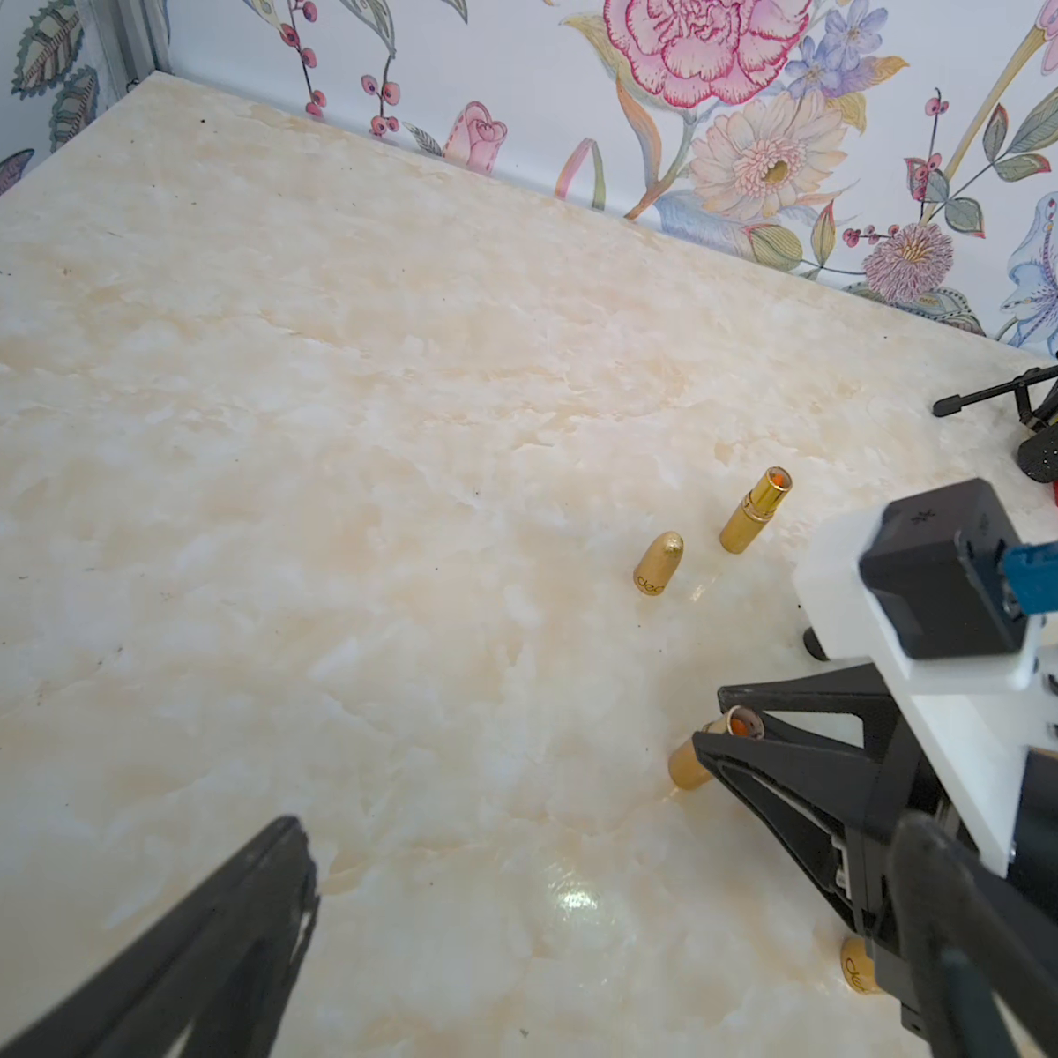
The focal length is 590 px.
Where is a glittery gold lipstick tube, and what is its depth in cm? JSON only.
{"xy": [755, 512], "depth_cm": 33.8}
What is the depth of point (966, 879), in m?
0.078
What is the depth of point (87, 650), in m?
0.236
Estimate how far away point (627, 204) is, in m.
0.591
